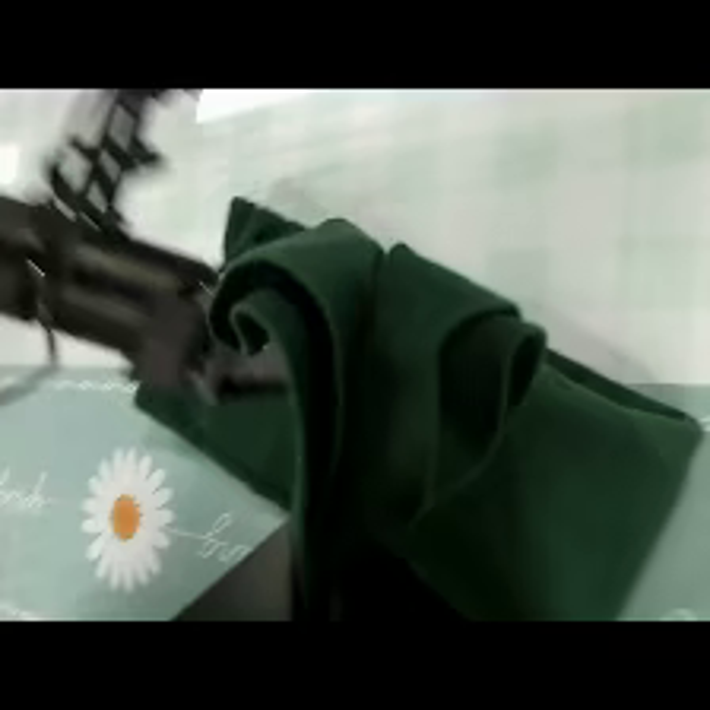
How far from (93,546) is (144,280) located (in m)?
0.341

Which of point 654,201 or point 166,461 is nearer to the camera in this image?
point 654,201

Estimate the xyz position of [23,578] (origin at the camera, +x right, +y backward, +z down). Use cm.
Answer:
(-27.9, -71.4, 18.1)

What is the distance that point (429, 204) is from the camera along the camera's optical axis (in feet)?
1.565

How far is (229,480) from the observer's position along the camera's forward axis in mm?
560

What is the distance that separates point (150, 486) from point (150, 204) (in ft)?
0.842

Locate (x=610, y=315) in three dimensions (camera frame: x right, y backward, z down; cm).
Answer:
(16.5, -39.7, -4.3)

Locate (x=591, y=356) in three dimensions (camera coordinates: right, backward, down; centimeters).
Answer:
(15.6, -40.0, -2.1)

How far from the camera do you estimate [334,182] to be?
0.530m

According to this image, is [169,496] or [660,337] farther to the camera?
[169,496]

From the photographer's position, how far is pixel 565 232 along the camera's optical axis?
418mm

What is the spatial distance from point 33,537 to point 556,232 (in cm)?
55.6

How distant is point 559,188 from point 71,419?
48.5 centimetres

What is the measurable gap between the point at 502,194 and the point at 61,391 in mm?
464

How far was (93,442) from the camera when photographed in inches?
26.44

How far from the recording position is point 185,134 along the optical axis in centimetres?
64.4

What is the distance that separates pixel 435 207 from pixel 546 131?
0.261ft

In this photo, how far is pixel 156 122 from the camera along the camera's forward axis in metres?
0.671

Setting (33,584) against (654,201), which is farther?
(33,584)

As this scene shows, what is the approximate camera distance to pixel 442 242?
1.535ft

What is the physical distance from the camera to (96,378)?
67.9 cm
